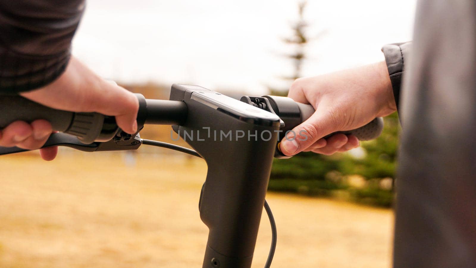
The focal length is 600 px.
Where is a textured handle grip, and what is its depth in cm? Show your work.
Position in the image: (358, 133)
Edges: (301, 112), (380, 133)
Span in pixels = sqrt((380 - 301)**2 + (133 - 112)**2) = 82 px
True span ~ 9.5 cm
Distance from the camera = focal length * true span / span in pixels = 600 * 9.5 / 82 = 69.5 cm
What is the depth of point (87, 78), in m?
0.469
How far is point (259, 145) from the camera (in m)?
0.505
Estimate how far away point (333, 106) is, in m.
0.682
